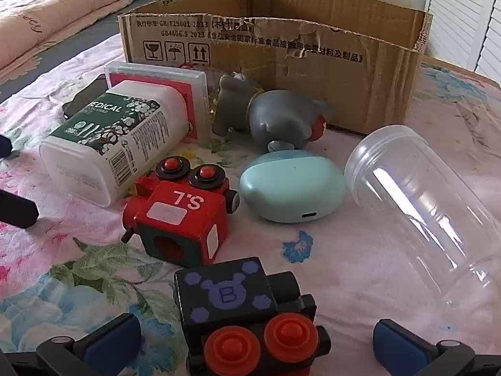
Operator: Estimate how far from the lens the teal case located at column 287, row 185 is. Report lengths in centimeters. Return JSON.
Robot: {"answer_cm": 18.8}
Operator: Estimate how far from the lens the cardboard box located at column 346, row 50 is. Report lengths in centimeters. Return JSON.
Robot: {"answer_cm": 21.1}
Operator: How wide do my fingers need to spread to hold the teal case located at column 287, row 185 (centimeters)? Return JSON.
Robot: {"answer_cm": 5.9}
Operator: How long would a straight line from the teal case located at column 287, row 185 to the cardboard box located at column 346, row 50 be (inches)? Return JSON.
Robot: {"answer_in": 4.3}
